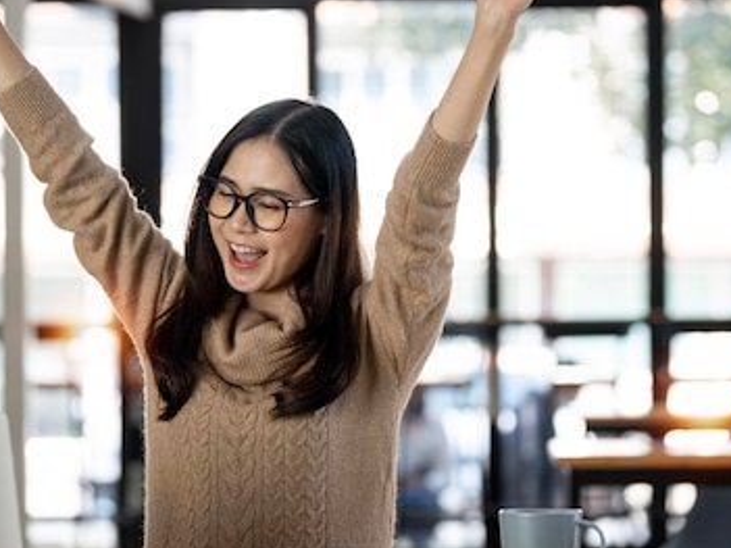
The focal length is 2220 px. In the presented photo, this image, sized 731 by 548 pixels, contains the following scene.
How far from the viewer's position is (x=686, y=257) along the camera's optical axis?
9741mm

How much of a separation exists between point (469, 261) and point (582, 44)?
107 centimetres

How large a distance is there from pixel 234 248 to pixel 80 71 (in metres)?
7.31

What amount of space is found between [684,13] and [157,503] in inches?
292

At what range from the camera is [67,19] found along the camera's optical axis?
32.0ft

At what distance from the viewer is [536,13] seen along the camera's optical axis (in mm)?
9680

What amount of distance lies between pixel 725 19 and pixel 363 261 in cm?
735

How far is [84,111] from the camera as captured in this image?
9706mm

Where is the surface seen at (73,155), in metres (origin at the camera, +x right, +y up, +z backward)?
(-0.35, 0.14, -2.64)

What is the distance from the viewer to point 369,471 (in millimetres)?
2635

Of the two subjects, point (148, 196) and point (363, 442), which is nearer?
point (363, 442)

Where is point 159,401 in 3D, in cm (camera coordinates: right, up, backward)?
(-25, -15, -265)

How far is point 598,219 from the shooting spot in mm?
9745

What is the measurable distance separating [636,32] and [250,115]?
23.9 feet

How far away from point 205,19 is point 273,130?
289 inches

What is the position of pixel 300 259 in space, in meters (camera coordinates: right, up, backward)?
(-0.08, 0.02, -2.62)

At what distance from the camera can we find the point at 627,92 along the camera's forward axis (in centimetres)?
975

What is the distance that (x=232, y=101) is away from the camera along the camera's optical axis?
9808mm

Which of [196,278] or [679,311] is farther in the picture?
[679,311]

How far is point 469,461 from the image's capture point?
9.58m

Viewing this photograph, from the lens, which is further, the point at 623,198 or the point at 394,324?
the point at 623,198
